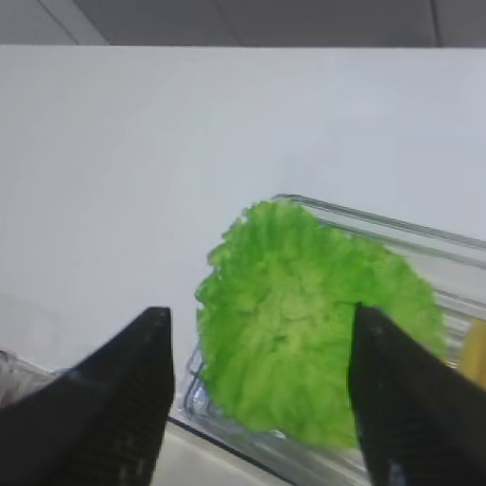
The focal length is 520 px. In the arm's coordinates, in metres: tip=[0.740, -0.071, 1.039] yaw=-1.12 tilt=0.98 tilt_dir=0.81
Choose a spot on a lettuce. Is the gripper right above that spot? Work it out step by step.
Lettuce: at (309, 318)
Where the gripper would land: (432, 450)
Gap right in the picture ≈ -0.045 m
Gap up in the picture ≈ 0.064 m
Picture right, in the arm's axes = (cos(yaw), sin(yaw)) = (cos(-1.12), sin(-1.12)) = (0.436, -0.900)
Picture up, in the arm's axes = (-sin(yaw), cos(yaw)) = (0.900, 0.436)
Move = gap right * picture right + gap up * picture up = -0.045 * (0.436, -0.900) + 0.064 * (0.900, 0.436) = (0.038, 0.068) m
Target = tip + move = (0.740, -0.071) + (0.038, 0.068) = (0.778, -0.003) m
Length of the move = sqrt(0.038^2 + 0.068^2) = 0.078 m
Lined up (within 0.02 m)? 0.078 >= 0.02, so no
